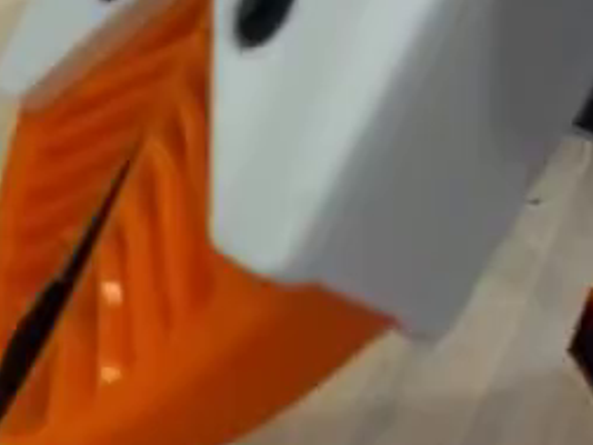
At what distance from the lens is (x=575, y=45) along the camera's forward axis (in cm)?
12.6

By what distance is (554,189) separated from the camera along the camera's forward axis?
26.34 inches

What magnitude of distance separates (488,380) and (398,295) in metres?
0.354

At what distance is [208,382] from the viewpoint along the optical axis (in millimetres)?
124

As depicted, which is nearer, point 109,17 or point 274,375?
point 274,375

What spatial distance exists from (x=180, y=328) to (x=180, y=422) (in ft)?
0.055

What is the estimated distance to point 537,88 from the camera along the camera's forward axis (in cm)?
12.4

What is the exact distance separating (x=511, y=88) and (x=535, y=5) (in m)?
0.011

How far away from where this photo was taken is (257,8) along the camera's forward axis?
124 mm

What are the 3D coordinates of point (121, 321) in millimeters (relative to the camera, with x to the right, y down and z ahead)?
(-28, 16, 135)

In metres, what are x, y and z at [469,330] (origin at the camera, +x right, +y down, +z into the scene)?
(0.094, 0.060, 0.489)

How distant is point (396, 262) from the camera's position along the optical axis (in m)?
0.119

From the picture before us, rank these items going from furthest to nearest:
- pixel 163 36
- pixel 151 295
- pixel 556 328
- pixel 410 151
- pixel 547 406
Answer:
pixel 556 328
pixel 547 406
pixel 163 36
pixel 151 295
pixel 410 151

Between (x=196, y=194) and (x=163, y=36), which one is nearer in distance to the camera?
(x=196, y=194)

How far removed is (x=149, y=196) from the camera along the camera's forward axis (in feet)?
0.455

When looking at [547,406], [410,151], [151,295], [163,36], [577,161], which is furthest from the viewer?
[577,161]

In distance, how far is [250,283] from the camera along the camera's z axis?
0.380 ft

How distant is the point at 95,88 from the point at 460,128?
75 mm

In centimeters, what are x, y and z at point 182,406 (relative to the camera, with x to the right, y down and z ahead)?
(-1.7, 2.8, 12.7)

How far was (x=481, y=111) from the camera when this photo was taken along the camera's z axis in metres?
0.118

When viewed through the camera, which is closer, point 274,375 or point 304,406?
point 274,375

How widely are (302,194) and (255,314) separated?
0.063 ft
